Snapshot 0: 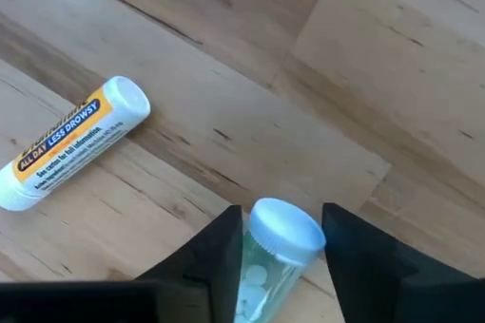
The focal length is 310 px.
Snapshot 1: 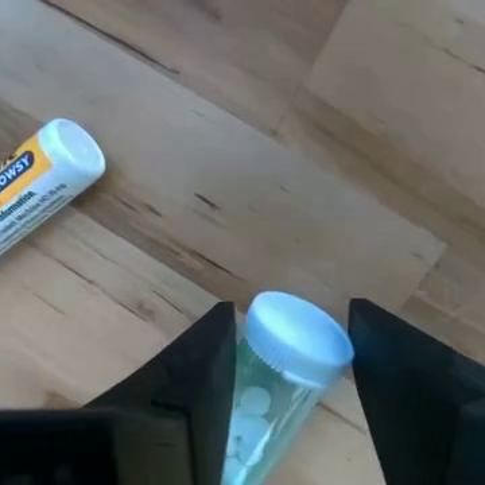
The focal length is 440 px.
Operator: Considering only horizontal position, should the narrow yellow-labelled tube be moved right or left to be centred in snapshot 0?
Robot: right
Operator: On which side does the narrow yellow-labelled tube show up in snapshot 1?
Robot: left
